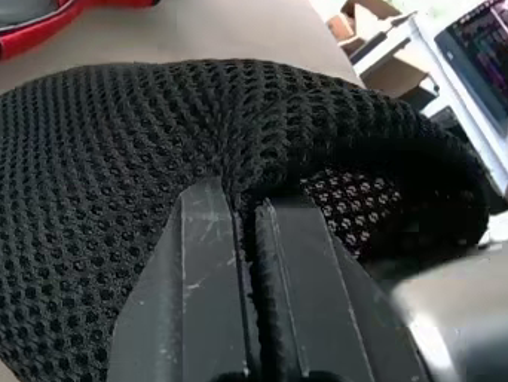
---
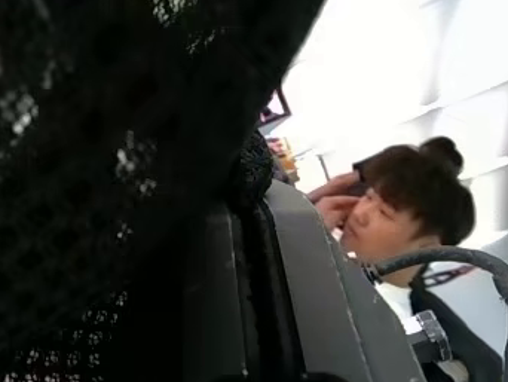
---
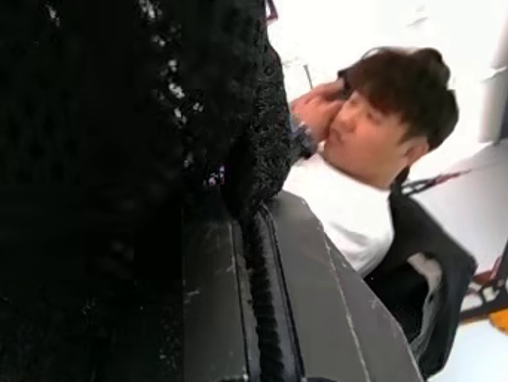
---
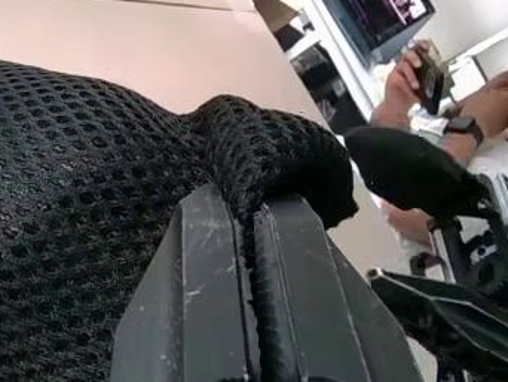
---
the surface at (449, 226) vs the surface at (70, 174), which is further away the surface at (449, 226)
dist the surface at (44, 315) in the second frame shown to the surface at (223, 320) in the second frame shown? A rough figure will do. ~0.03 m
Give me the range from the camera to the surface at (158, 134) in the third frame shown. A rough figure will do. ~0.07 m
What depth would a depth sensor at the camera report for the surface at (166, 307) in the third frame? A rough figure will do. ~0.07 m
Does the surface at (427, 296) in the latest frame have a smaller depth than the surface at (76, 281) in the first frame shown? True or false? false
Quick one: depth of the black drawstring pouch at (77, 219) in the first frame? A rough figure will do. ~0.12 m
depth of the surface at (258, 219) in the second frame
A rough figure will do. ~0.07 m
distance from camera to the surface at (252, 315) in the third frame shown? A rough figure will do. ~0.06 m
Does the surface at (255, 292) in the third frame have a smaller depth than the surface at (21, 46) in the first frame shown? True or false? true
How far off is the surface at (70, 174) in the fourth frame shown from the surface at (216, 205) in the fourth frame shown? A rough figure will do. ~0.03 m
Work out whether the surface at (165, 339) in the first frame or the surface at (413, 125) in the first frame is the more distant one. the surface at (413, 125) in the first frame
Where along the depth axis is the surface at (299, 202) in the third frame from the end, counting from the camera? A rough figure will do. ~0.08 m
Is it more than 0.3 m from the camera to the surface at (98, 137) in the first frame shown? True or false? false
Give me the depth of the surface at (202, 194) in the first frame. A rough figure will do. ~0.09 m
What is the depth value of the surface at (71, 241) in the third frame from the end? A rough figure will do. ~0.07 m
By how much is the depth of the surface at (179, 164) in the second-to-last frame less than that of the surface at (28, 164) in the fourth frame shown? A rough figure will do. 0.03 m
